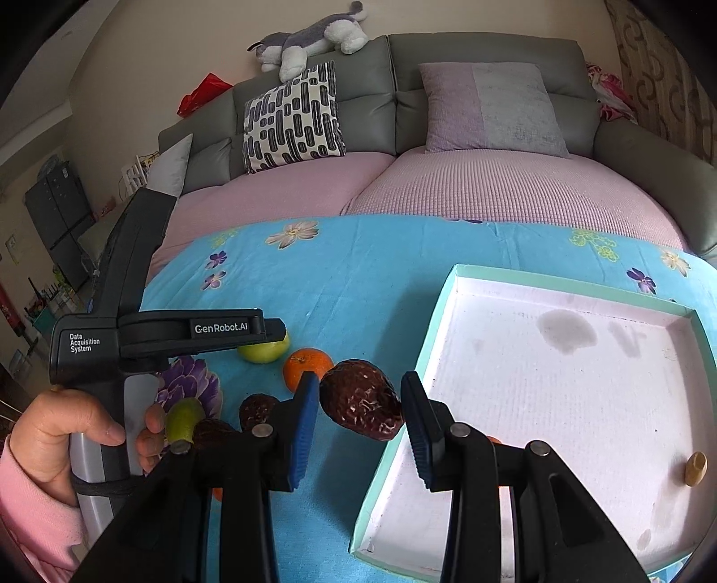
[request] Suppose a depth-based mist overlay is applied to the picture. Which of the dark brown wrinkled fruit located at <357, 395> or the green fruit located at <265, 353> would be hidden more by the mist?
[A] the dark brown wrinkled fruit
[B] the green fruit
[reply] [B]
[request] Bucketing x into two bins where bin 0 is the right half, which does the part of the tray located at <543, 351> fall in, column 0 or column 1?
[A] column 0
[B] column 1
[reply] [A]
